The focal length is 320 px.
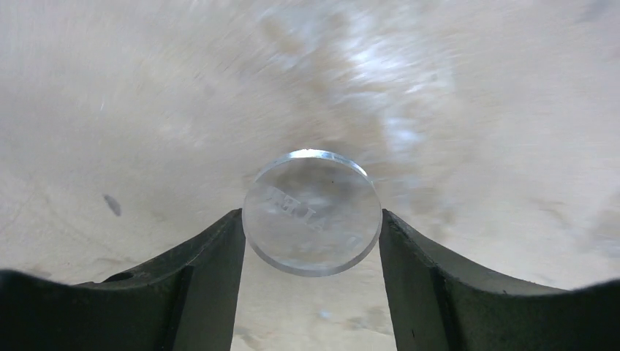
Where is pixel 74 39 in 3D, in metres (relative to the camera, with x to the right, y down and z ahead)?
(-0.116, -0.067, 0.150)

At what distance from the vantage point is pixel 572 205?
192 mm

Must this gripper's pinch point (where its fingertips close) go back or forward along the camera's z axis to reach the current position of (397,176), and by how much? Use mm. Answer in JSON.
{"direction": "forward", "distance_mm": 33}

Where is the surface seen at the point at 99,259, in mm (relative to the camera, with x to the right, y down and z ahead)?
(-136, 50, 198)

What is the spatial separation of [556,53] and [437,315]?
0.504 ft

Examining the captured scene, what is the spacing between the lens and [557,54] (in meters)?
0.158

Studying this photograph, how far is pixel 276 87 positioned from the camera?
0.528 ft

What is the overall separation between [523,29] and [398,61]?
62mm

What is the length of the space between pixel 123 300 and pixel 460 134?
170 mm

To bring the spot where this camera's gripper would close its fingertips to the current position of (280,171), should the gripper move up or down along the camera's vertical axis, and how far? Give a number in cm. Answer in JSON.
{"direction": "up", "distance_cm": 3.0}

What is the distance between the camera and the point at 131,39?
0.494ft

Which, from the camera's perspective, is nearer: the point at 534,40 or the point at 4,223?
the point at 534,40

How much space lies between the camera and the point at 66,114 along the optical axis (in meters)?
0.163

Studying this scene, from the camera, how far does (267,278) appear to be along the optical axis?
207mm

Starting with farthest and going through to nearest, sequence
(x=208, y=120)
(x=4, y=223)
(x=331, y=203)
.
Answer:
(x=4, y=223)
(x=208, y=120)
(x=331, y=203)

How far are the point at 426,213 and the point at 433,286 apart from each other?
114 mm

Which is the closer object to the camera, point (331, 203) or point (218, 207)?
point (331, 203)

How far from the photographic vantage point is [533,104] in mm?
167

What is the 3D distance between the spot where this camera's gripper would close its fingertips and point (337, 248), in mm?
15

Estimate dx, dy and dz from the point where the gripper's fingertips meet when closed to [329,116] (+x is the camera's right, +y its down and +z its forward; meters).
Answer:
(0.009, -0.059, 0.019)

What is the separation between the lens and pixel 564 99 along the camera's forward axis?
0.547 feet

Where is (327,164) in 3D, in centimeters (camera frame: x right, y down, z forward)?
(0.5, -0.6, 13.5)

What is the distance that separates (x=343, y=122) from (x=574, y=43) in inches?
4.74

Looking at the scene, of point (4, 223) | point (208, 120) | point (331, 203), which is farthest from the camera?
point (4, 223)

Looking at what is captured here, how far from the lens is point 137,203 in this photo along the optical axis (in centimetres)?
18.4

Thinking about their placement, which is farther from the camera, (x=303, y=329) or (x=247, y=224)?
(x=303, y=329)

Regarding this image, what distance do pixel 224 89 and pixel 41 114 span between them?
0.319 feet
